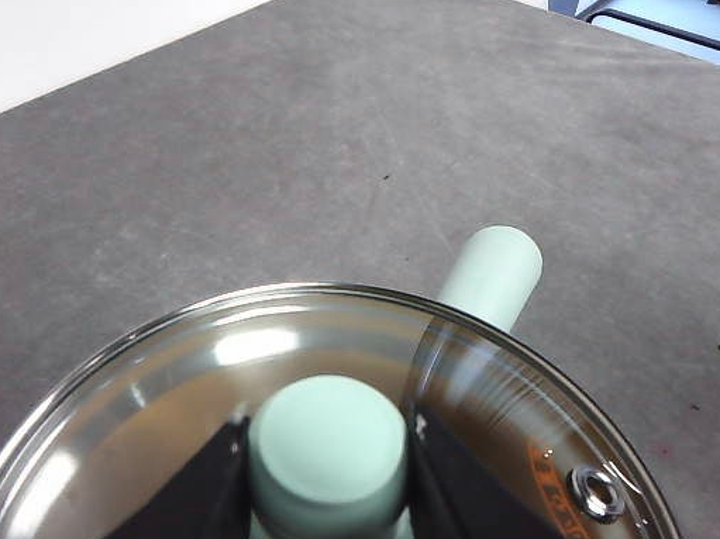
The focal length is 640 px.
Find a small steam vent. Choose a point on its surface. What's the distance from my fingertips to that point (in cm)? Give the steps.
Where the fingertips would meet: at (334, 431), depth: about 12.3 cm
Small steam vent: at (598, 491), depth: about 15.5 cm
Ahead = object depth - fingertip depth = 15.5 - 12.3 = 3.2 cm
Right of the fingertips: about 6.4 cm
Down from the fingertips: about 2.2 cm
Distance = sqrt(ahead^2 + right^2 + down^2) = sqrt(3.2^2 + 6.4^2 + 2.2^2) = 7.5 cm
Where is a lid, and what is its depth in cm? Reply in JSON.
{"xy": [148, 432], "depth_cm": 16.8}
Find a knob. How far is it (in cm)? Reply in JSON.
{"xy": [330, 449], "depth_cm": 11.0}
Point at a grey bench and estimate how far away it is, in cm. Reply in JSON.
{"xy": [289, 135], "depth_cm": 51.8}
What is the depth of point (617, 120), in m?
0.55
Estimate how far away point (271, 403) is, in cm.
11.6
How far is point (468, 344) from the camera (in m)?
0.18
